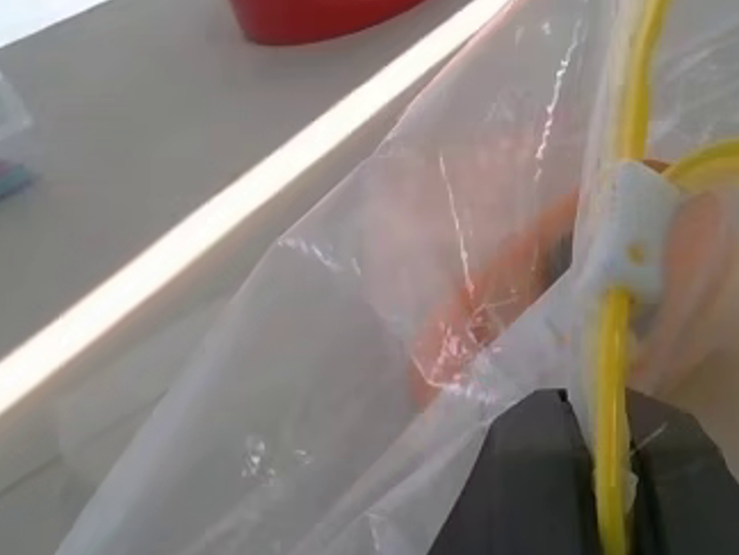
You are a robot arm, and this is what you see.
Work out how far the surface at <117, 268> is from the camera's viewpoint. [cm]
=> 35.0 cm
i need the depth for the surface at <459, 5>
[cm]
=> 46.9 cm
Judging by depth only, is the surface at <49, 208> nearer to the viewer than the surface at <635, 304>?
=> no
